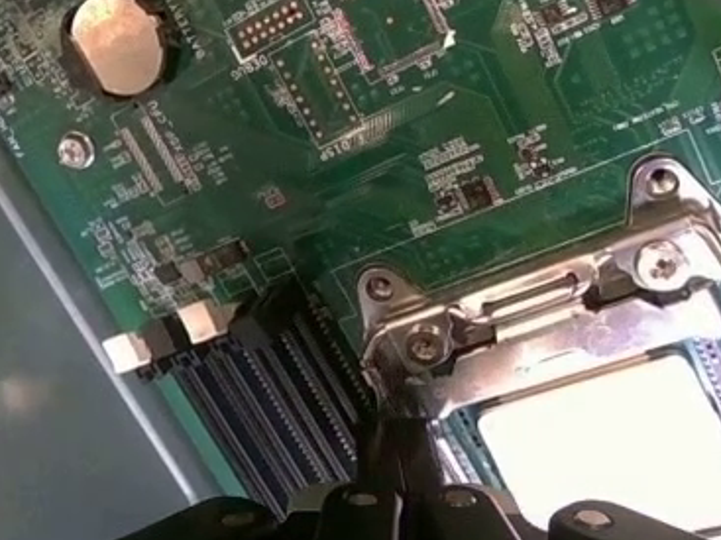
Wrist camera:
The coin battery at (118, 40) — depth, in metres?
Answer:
0.142 m
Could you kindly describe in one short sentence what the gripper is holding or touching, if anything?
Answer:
The gripper does not appear to be holding anything, though it is unclear whether its tips are touching something.
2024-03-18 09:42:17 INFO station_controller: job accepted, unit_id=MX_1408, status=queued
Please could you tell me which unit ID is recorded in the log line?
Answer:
MX_1408
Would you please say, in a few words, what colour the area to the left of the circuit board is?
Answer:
Plain grey
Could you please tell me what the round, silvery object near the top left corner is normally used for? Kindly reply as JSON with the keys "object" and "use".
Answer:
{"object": "coin cell battery", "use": "supplying backup power to keep the clock and settings"}
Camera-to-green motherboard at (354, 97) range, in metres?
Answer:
0.142 m
